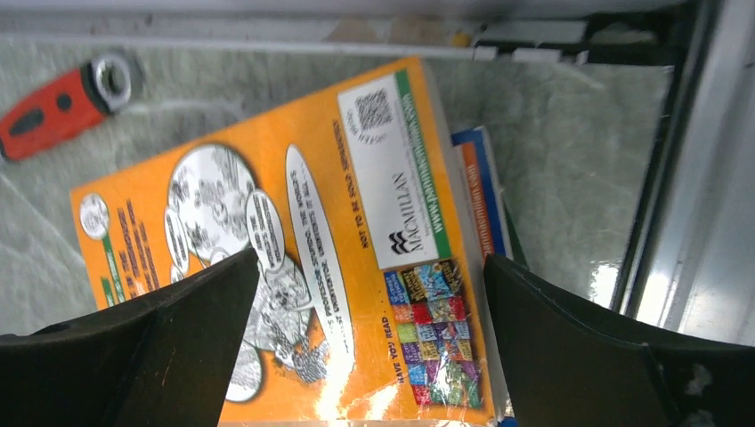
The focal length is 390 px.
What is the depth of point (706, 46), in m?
0.156
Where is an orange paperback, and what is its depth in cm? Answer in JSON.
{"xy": [294, 221], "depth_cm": 15.4}
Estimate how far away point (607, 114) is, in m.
0.171
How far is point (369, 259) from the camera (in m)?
0.144
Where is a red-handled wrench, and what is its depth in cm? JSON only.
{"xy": [53, 107], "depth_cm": 24.6}
